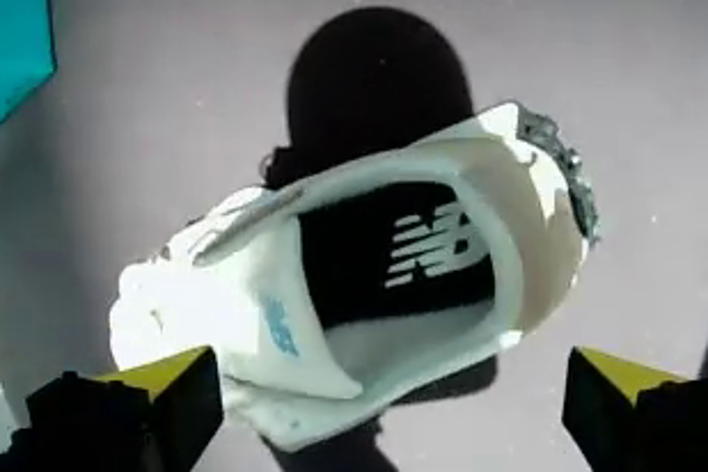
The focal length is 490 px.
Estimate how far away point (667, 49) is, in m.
0.211
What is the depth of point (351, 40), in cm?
25.7
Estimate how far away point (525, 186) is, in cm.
14.7
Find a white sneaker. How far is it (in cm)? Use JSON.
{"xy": [411, 230], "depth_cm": 21.6}
